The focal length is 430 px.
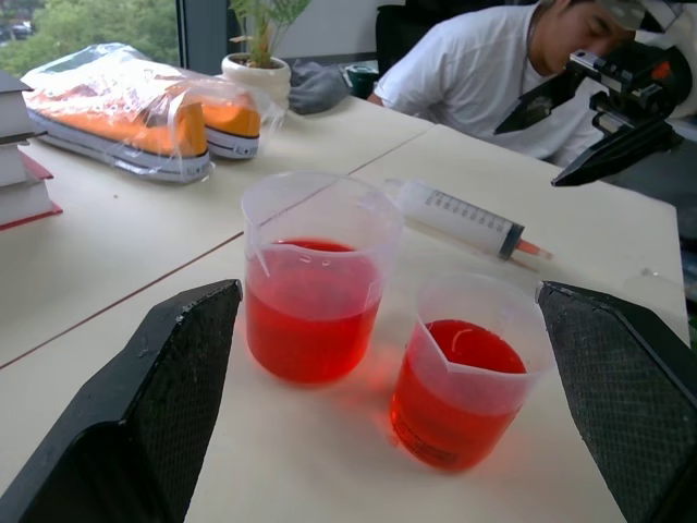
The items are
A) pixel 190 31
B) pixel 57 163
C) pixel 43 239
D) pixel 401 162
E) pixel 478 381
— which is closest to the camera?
pixel 478 381

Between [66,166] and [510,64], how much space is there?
2.978ft

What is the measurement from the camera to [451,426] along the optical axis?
0.206m

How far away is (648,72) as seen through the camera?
0.927ft

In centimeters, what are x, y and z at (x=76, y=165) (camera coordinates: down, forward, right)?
(-10.0, 42.6, -27.1)

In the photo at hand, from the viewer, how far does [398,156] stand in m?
0.592

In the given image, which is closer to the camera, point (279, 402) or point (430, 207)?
point (279, 402)

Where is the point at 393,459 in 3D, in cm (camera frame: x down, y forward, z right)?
(10.7, 23.4, 2.5)

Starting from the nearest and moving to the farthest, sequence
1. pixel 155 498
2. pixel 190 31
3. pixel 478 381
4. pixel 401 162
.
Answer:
pixel 155 498, pixel 478 381, pixel 401 162, pixel 190 31

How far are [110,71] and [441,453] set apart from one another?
0.492 m

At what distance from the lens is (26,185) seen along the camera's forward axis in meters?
0.335

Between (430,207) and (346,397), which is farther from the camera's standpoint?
(430,207)

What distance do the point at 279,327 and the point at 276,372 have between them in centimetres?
3.7

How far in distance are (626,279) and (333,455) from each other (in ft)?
1.179

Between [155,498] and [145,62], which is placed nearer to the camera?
[155,498]

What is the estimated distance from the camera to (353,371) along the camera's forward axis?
278 millimetres

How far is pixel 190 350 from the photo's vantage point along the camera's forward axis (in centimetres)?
7.2

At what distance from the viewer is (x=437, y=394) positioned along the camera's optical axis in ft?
0.657

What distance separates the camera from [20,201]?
13.24 inches

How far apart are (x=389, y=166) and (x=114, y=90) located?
32.1 cm

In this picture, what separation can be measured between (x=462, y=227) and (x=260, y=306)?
9.97 inches

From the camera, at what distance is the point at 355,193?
0.904 ft

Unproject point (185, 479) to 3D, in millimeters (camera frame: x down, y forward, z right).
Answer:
(36, 70, -27)
